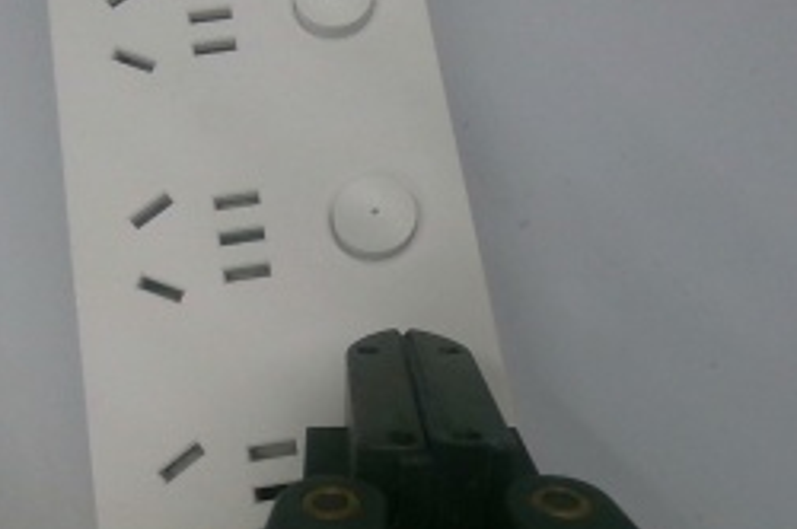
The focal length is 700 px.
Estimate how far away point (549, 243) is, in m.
0.146
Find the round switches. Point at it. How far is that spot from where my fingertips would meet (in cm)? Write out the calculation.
Where the fingertips would meet: pixel (382, 387), depth ≈ 11.2 cm
Round switches: pixel (374, 215), depth ≈ 11.2 cm
Forward = object depth − fingertip depth = 11.2 − 11.2 = 0.0 cm
Right of the fingertips ≈ -0.1 cm
Down from the fingertips ≈ -2.8 cm
Distance = √(forward² + right² + down²) = √(0.0² + (-0.1)² + (-2.8)²) = 2.8 cm
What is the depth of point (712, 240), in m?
0.147
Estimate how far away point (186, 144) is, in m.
0.115
